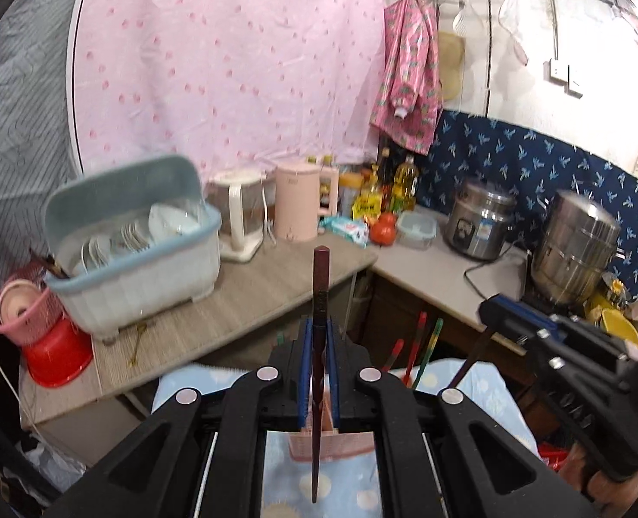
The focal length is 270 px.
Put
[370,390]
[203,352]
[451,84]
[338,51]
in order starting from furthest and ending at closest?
[451,84]
[338,51]
[203,352]
[370,390]

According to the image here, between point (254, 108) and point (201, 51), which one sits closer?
point (201, 51)

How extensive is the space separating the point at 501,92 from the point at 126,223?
148.3 centimetres

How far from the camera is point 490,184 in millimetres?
803

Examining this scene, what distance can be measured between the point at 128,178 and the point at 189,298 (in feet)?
1.105

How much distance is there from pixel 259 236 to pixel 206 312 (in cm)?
31.3

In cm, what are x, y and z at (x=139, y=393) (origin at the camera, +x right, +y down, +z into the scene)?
(-40.3, 30.5, 43.8)

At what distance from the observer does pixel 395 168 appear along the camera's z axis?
3.547ft

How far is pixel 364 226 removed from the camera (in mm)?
942

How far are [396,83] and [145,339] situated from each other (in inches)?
46.30

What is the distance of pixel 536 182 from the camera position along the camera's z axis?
0.767 meters

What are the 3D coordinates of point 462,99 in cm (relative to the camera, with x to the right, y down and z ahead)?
(67.6, -74.9, 95.1)

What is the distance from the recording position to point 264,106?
0.717 meters

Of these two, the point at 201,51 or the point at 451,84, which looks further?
the point at 451,84

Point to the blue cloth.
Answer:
(344, 491)

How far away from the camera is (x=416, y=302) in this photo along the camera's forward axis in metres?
0.869

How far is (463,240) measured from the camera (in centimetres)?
84.1

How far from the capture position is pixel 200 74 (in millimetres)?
520
